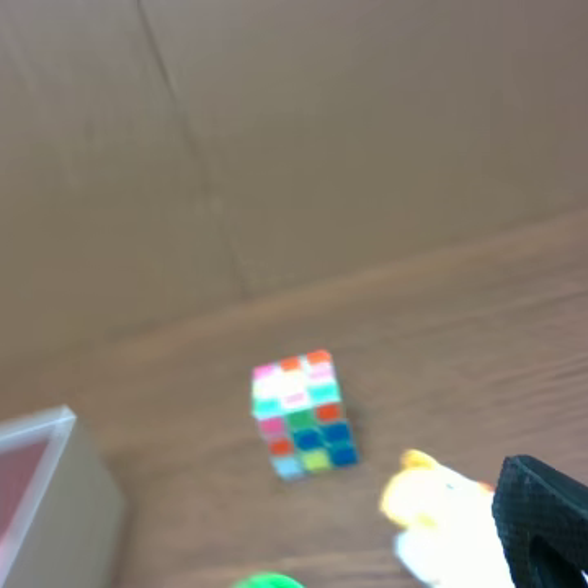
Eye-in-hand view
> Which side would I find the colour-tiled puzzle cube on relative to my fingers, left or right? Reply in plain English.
To grasp the colour-tiled puzzle cube, the jaws have to slide right.
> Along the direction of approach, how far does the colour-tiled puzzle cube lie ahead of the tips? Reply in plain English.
The colour-tiled puzzle cube lies ahead of the gripper tips, along the gripper axis, by 0.209 m.
